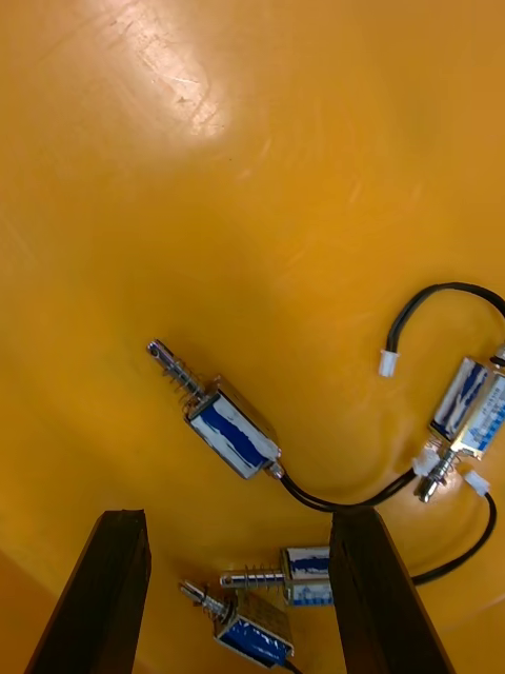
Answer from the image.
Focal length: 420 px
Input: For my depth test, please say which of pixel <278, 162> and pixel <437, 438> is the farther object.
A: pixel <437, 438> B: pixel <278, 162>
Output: A
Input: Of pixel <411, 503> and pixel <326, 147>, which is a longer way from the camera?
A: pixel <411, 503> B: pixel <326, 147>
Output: A
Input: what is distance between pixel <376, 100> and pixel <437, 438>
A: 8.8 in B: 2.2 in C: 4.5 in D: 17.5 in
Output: C
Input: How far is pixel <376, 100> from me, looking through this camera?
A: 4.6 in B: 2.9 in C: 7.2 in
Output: A
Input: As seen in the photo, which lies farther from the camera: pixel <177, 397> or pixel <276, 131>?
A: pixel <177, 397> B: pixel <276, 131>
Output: A
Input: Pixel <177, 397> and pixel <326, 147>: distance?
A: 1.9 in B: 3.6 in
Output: B
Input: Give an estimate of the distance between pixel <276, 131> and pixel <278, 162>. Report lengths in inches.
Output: 0.3 in.
